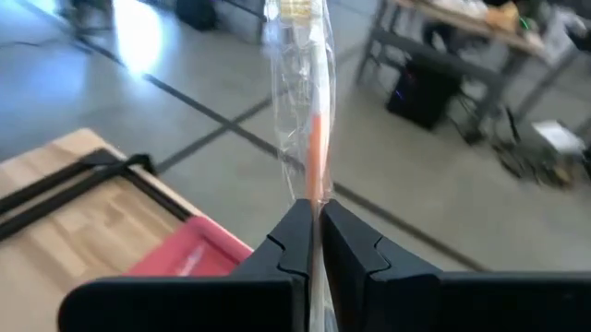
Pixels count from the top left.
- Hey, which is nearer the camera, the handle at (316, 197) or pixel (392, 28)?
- The handle at (316, 197) is nearer the lens.
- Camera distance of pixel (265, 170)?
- 1897 millimetres.
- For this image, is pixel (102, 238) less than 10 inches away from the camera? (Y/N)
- N.
